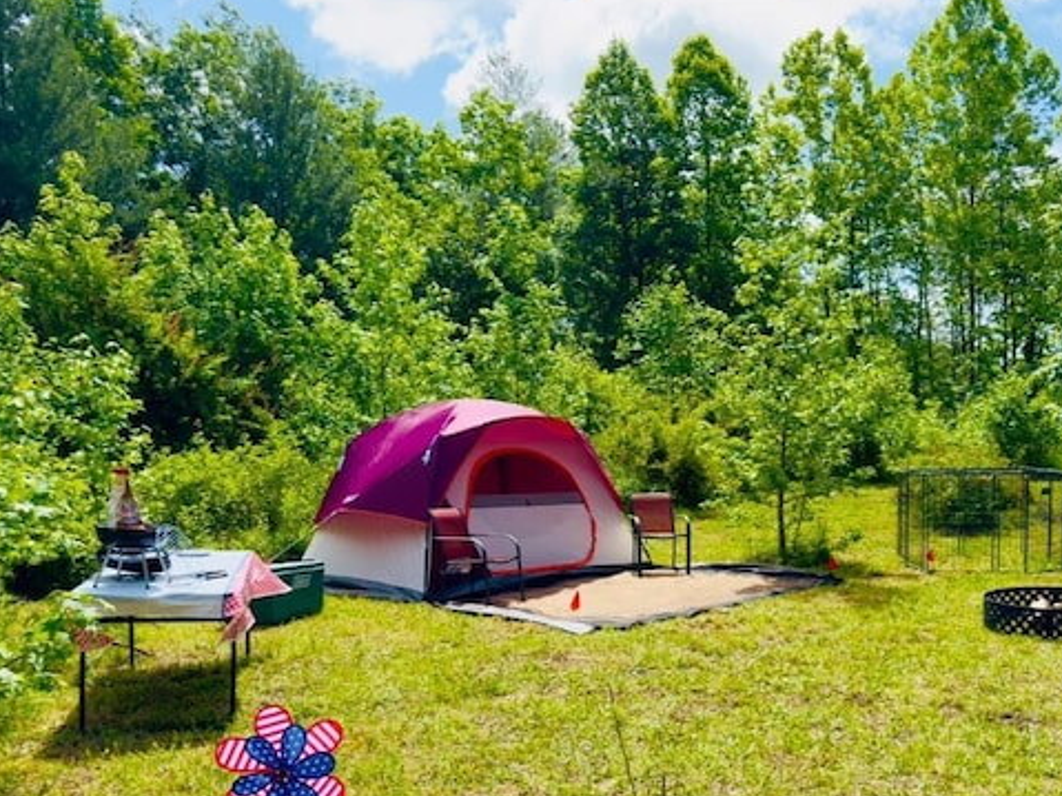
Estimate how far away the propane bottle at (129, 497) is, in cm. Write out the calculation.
Edges: (127, 468), (129, 527)
Actual size ~ 34.5 cm
Apparent size = sqrt((129 - 127)**2 + (527 - 468)**2) = 59 px
Focal length ~ 920 px
Distance = focal length * actual size / apparent size = 920 * 34.5 / 59 = 538.0 cm
